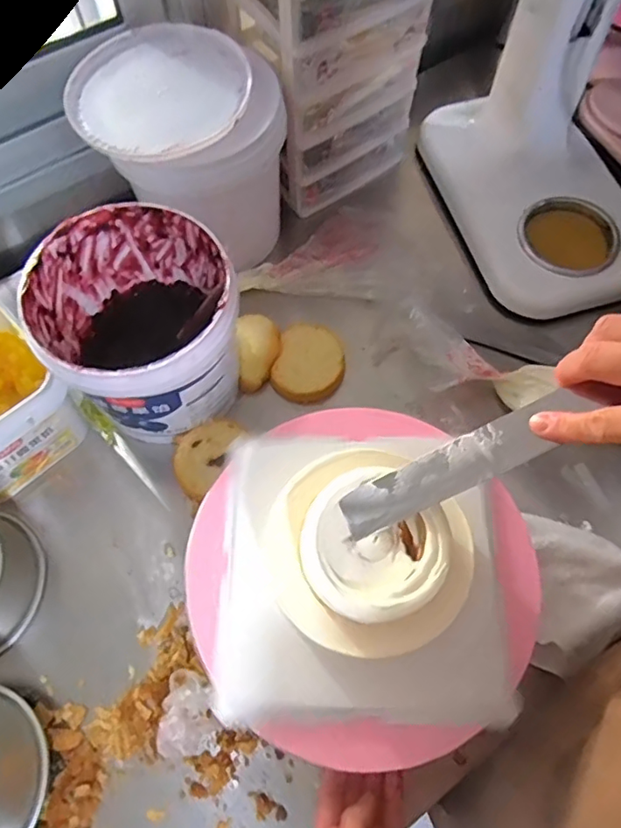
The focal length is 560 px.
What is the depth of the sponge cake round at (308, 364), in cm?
68.0
